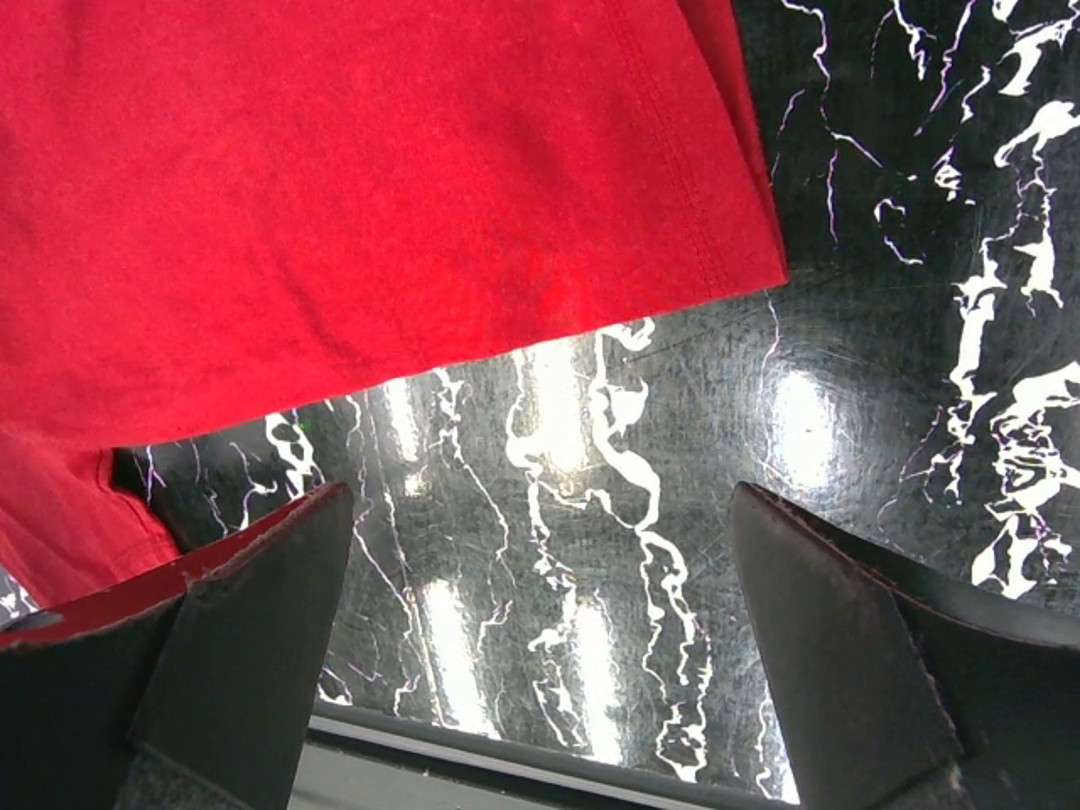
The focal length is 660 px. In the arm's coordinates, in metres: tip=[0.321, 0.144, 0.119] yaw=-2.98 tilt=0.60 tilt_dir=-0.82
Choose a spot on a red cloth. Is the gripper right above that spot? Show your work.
Red cloth: at (272, 203)
Where the gripper would land: (648, 361)
Gap right in the picture ≈ -0.156 m
Gap up in the picture ≈ 0.054 m
Picture right, in the arm's axes = (cos(yaw), sin(yaw)) = (cos(-2.98), sin(-2.98)) = (-0.987, -0.161)
Picture up, in the arm's axes = (-sin(yaw), cos(yaw)) = (0.161, -0.987)
Move = gap right × picture right + gap up × picture up = -0.156 × (-0.987, -0.161) + 0.054 × (0.161, -0.987) = (0.163, -0.028) m
New position = tip + move = (0.321, 0.144) + (0.163, -0.028) = (0.484, 0.116) m
Distance to move = √(0.163² + (-0.028)²) = 0.165 m
Lined up (within 0.02 m)? 0.165 ≥ 0.02, so no
